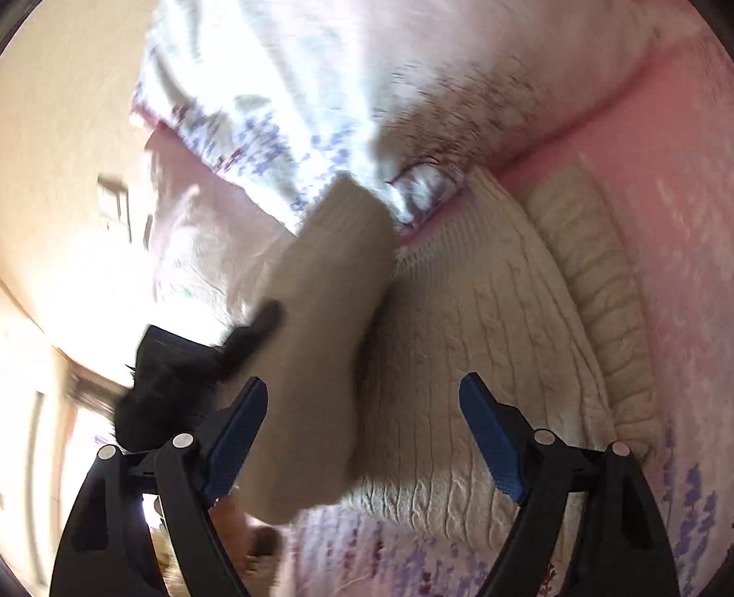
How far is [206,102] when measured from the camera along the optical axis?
0.692 feet

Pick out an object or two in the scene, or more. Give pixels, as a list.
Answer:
- pink bed cover (674, 191)

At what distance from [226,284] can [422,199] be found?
273 millimetres

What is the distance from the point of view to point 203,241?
1.070 ft

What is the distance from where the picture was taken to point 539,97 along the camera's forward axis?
0.412 ft

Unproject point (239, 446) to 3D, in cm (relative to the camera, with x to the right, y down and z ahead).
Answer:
(-3.9, 4.5, 7.6)

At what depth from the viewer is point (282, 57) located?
0.148 metres

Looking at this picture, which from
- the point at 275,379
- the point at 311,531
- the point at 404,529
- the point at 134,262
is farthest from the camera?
the point at 134,262

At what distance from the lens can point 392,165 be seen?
0.201 metres

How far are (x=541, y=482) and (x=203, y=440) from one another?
89 millimetres

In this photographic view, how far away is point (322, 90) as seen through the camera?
16.3 centimetres

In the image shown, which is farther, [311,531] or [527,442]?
[311,531]

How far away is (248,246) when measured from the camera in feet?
1.104

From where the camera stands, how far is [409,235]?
0.907 feet

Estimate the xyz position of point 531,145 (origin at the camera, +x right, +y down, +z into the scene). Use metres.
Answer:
(0.117, -0.109, 0.165)

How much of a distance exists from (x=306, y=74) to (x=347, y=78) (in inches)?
1.21

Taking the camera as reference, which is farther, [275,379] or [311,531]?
[311,531]
